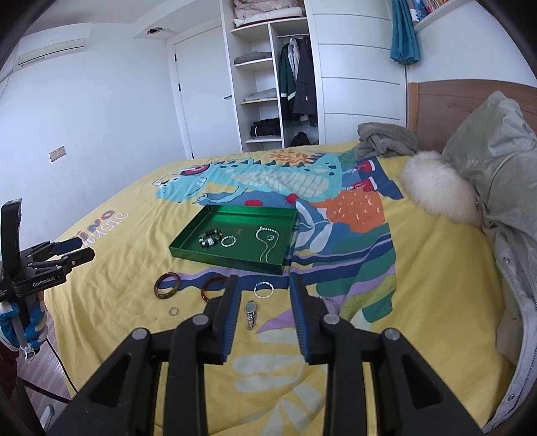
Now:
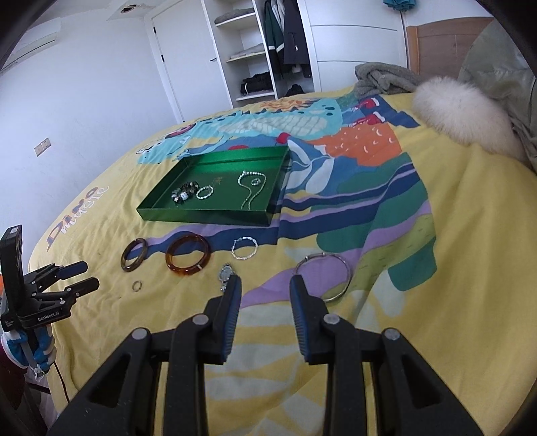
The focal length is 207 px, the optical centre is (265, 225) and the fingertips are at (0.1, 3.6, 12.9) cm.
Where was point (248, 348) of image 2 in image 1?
[265, 357]
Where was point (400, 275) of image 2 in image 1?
[370, 313]
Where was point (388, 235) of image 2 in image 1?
[365, 287]
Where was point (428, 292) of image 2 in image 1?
[385, 323]
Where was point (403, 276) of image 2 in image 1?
[371, 313]
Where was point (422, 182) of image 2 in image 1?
[394, 249]
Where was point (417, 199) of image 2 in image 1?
[388, 262]
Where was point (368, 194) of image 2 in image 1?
[355, 255]
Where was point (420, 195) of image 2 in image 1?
[390, 259]
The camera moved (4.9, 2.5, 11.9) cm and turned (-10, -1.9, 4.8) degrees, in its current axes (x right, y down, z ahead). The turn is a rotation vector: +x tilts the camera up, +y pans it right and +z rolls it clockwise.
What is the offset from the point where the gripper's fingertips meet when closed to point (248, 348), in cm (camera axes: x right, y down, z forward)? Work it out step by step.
Match in image 1: (265, 357)
Lens distortion: too large to triangulate
Depth by eye ≈ 18.8 cm
Right of the camera ≈ -1.8 cm
Down from the camera ≈ 12.8 cm
Offset = (right, down, depth) - fingertips = (-1.8, 12.8, 18.8) - (0.1, 3.6, 12.9) = (-1.9, 9.2, 5.9) cm
Between the fingers? no
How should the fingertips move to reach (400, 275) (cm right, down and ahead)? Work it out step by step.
Match in image 1: (370, 313)
Lens distortion: too large to triangulate
Depth by eye ≈ 17.0 cm
Right of the camera ≈ 13.5 cm
Down from the camera ≈ 5.0 cm
Offset = (right, down, depth) - fingertips = (13.5, 5.0, 17.0) - (0.1, 3.6, 12.9) = (13.4, 1.4, 4.1) cm
Between the fingers? no
